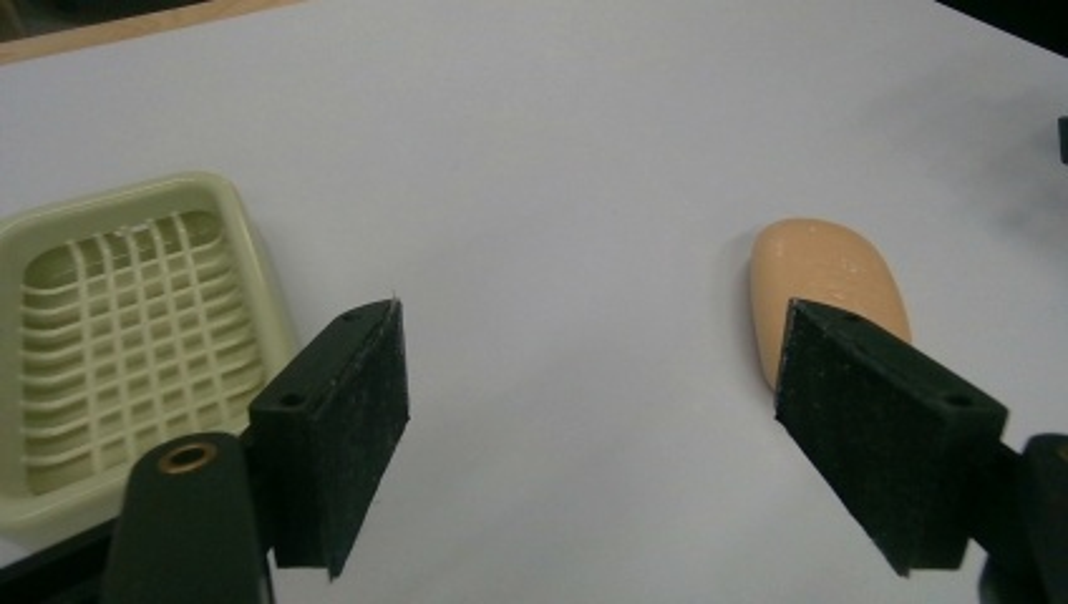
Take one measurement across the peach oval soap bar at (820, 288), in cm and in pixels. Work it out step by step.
Physical span ≈ 5.6 cm
Edge pixels: (754, 311), (885, 267)
Apparent span = √((885 − 754)² + (311 − 267)²) = 138 px
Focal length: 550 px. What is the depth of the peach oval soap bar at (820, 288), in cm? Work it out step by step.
Depth = focal length × physical span / apparent span = 550 × 5.6 / 138 = 22.3 cm
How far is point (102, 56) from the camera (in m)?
0.306
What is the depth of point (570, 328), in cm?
21.5
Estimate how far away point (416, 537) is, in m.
0.166
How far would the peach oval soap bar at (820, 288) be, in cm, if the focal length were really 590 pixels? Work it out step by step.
Depth = focal length × physical span / apparent span = 590 × 5.6 / 138 = 23.9 cm
